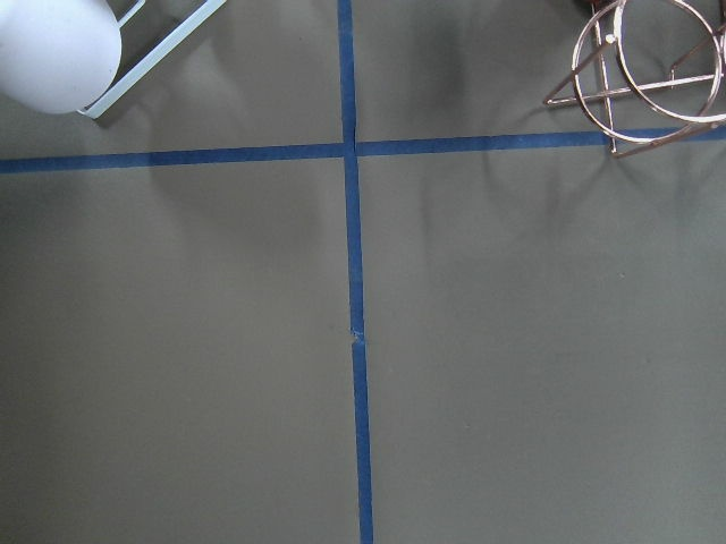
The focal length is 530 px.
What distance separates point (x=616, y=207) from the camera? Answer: 0.370 metres, roughly.
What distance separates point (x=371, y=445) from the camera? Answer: 0.388 metres, roughly.
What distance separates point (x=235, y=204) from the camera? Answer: 0.378 metres, roughly.
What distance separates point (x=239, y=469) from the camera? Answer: 0.392 metres, roughly.
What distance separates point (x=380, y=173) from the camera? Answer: 0.374 metres, roughly.
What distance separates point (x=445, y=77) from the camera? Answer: 0.367 metres, roughly.
